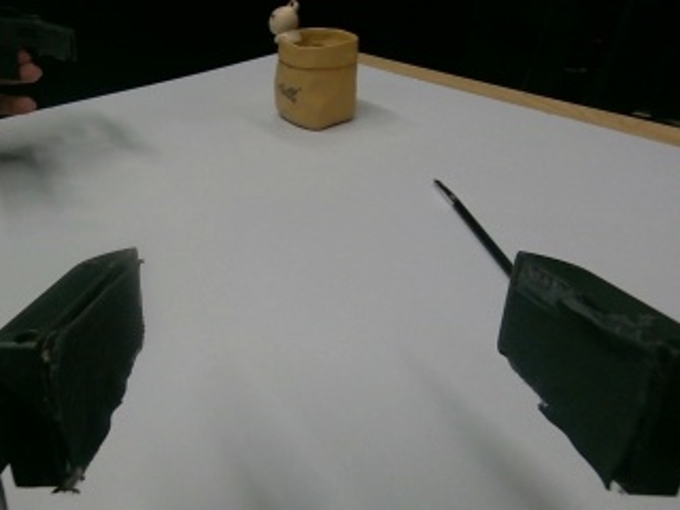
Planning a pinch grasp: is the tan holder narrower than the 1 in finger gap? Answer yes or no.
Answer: no
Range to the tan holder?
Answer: about 16.4 in
